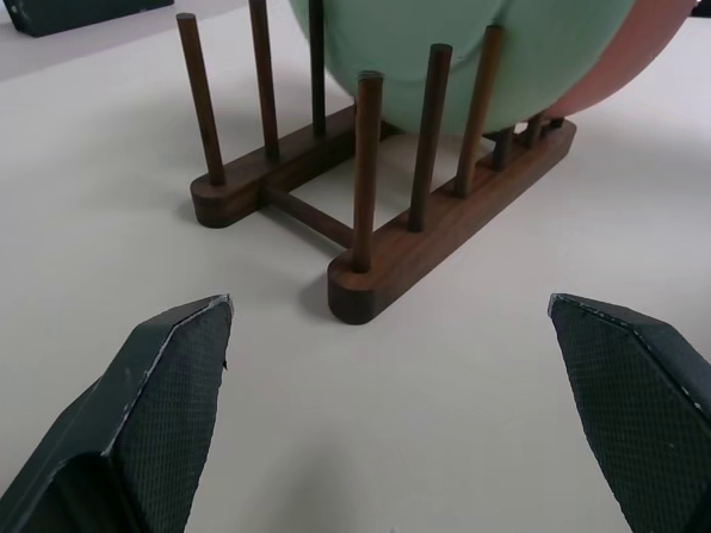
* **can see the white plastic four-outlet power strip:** no
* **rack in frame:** yes
